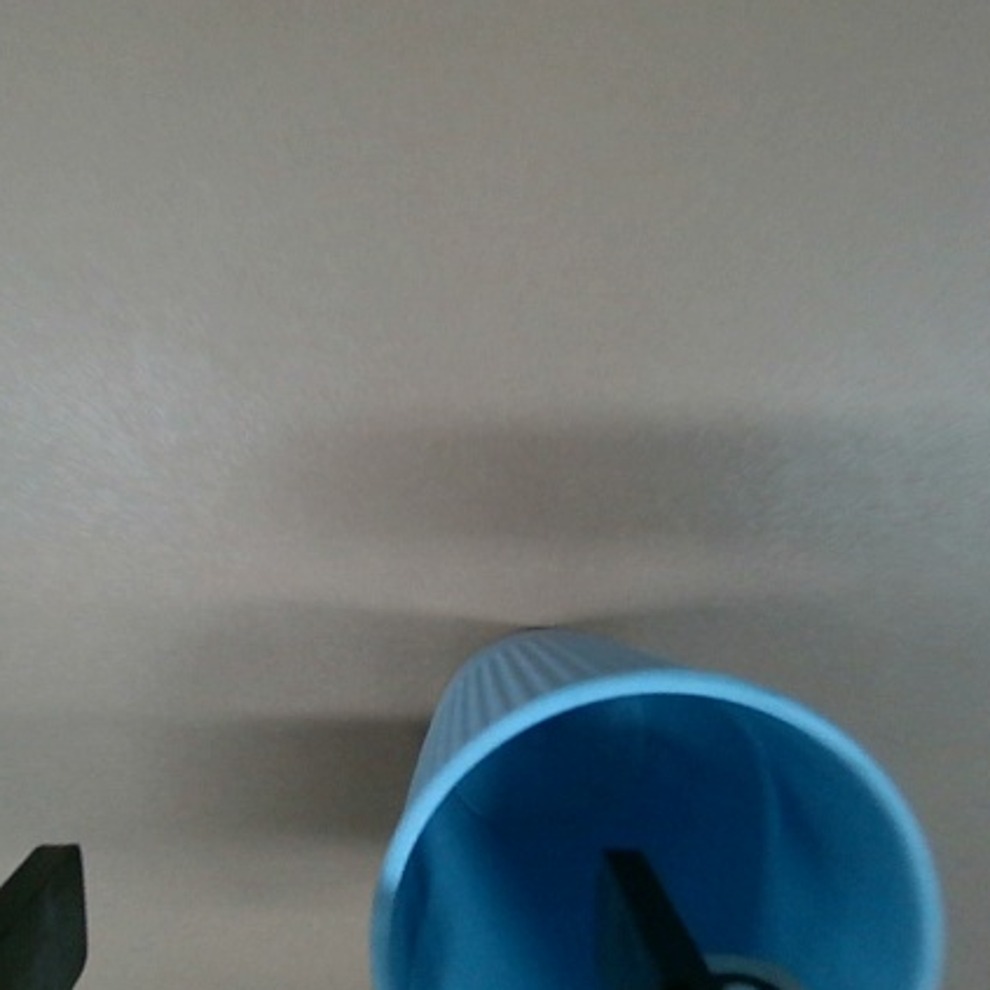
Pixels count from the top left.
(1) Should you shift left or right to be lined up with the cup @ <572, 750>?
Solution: right
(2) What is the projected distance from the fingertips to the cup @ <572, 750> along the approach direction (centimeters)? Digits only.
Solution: 7.2
